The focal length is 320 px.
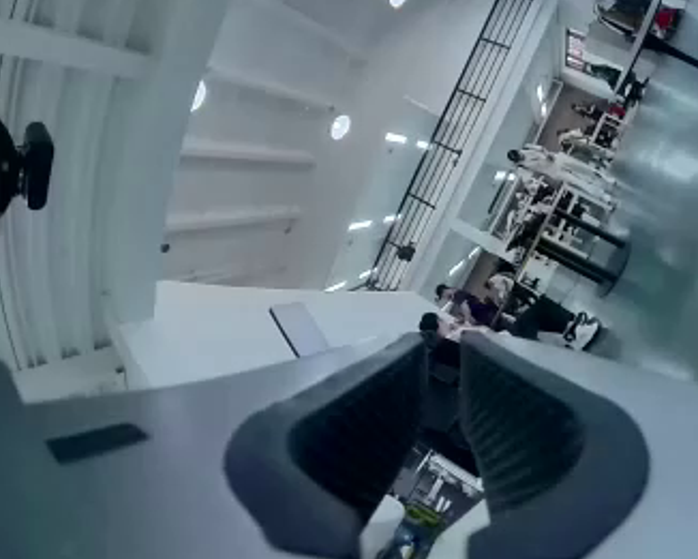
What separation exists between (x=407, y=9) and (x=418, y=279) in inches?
250.81

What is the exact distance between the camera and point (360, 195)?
7.695 metres

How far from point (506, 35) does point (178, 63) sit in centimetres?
646.2

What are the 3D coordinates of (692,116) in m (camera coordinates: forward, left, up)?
(1.481, -2.798, 1.165)

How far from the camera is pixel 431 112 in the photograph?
632.1cm

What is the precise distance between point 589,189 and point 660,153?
1340 millimetres

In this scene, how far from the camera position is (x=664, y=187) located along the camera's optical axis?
1769 mm

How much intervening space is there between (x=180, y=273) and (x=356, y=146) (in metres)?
4.864

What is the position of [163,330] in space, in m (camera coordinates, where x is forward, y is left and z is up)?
(2.170, 1.207, -0.374)

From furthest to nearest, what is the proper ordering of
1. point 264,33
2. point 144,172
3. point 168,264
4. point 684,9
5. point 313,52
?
point 168,264 > point 313,52 > point 264,33 > point 684,9 > point 144,172

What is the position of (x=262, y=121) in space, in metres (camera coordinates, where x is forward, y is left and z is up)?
(6.419, 1.966, 3.196)

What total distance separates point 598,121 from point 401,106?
16.333ft

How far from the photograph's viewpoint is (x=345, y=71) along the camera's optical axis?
660.7 cm

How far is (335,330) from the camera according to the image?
3.923 meters

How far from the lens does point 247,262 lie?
8.458 m

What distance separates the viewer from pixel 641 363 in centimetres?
124.7

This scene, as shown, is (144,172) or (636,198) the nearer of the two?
(144,172)

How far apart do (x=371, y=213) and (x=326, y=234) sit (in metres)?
1.303

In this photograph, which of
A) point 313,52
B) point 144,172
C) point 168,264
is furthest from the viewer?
point 168,264

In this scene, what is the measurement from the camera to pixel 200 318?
3.219 metres

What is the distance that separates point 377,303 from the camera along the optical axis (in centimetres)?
497.1

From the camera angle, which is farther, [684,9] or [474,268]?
[474,268]

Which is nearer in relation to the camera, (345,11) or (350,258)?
(345,11)
